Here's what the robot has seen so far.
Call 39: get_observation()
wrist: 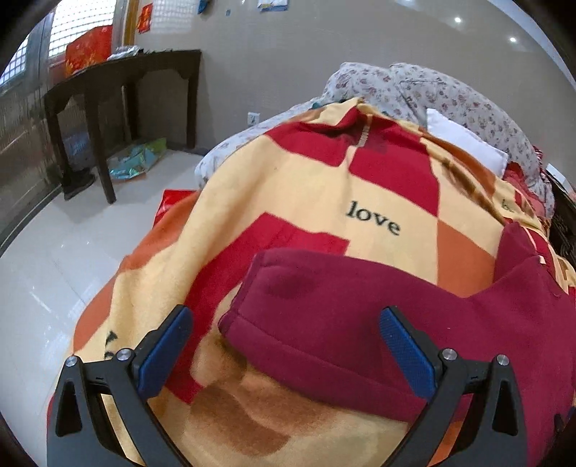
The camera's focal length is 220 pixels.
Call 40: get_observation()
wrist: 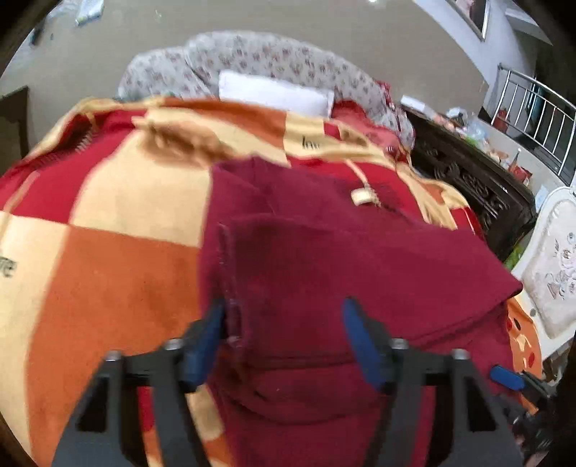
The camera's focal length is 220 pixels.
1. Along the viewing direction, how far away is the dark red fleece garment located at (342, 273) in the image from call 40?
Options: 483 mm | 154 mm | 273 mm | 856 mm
154 mm
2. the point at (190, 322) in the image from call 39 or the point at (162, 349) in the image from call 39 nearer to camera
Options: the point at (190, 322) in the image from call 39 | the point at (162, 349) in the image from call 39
the point at (162, 349) in the image from call 39
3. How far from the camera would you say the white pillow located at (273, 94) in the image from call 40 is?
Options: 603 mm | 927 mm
603 mm
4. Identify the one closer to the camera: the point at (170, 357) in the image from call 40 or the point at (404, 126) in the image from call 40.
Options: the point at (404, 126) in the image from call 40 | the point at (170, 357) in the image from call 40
the point at (170, 357) in the image from call 40
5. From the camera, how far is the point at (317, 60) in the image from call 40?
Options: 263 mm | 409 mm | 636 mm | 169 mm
636 mm
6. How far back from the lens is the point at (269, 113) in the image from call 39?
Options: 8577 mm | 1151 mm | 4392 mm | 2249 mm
1151 mm
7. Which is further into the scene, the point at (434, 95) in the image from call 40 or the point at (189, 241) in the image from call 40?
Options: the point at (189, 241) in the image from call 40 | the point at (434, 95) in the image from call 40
the point at (434, 95) in the image from call 40
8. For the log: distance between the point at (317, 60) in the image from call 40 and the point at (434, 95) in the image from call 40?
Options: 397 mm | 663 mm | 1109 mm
1109 mm
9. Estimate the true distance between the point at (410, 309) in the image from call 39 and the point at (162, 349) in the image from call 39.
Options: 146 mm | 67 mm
146 mm
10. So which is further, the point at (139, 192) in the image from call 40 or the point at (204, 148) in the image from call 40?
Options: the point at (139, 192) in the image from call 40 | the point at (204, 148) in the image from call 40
the point at (204, 148) in the image from call 40
